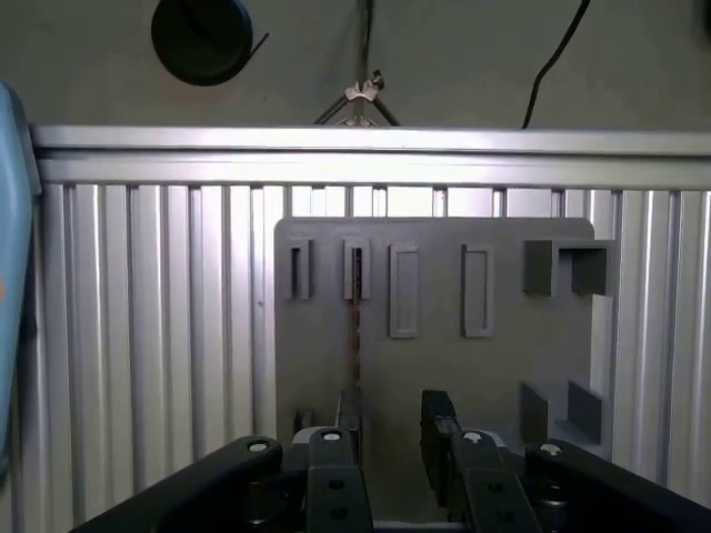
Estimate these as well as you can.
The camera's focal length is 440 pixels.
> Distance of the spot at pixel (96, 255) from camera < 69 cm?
yes
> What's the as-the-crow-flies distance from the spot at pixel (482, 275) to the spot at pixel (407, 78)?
92.1 cm
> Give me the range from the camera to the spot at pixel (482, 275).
27.4 cm
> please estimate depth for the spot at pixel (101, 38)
105.2 cm
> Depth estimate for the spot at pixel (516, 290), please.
28.2 cm
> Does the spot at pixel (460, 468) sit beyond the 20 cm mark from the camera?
no
